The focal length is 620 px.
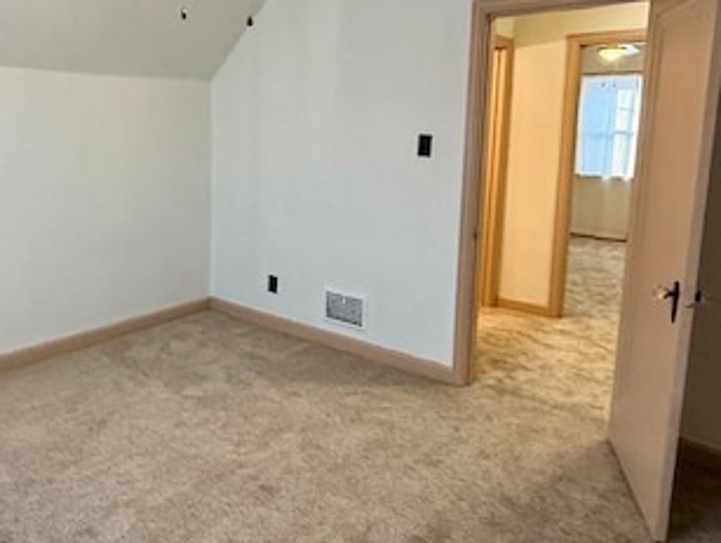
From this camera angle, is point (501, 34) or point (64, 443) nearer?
point (64, 443)

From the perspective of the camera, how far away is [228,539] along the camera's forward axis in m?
2.23

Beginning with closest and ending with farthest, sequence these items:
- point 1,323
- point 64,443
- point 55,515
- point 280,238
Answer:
point 55,515, point 64,443, point 1,323, point 280,238

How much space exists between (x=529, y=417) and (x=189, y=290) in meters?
2.44

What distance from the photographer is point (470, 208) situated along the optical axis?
11.3 feet

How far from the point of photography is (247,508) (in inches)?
94.8

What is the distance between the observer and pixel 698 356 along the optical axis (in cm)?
303

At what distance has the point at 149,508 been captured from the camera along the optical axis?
92.0 inches

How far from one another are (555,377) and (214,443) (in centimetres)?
205

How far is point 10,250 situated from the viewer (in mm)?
3295

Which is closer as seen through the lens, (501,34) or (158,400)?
(158,400)

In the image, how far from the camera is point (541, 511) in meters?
2.60

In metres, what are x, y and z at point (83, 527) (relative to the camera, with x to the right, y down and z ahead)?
(-1.00, 0.91, 2.19)

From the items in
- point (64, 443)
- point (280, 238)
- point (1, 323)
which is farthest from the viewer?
point (280, 238)

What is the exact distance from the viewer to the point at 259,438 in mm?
2903

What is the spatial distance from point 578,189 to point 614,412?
5.97 m

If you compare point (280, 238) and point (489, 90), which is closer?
point (489, 90)

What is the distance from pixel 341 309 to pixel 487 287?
5.31ft

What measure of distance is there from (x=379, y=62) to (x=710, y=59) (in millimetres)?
1818

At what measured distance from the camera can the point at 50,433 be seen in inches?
109

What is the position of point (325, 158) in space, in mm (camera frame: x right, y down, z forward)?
(-246, -725, 3850)

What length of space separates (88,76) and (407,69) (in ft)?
6.32

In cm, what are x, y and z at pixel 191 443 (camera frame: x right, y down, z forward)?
(-78, 76, 281)
